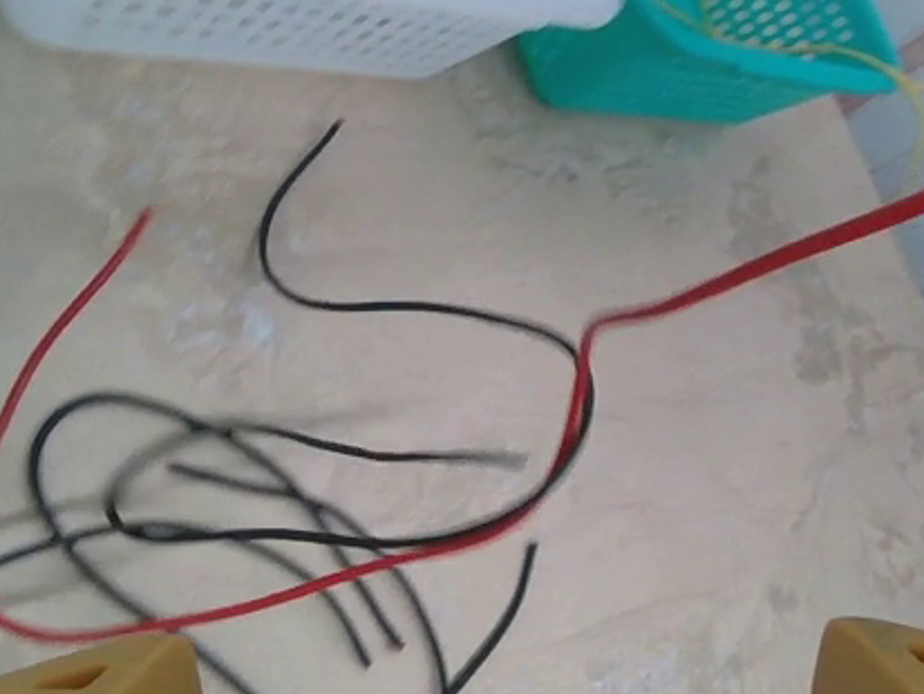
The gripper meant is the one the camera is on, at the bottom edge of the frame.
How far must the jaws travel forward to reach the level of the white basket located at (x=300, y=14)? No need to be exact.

27cm

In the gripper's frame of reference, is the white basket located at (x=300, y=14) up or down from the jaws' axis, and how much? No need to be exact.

4cm up

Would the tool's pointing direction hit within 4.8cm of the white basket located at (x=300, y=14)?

No

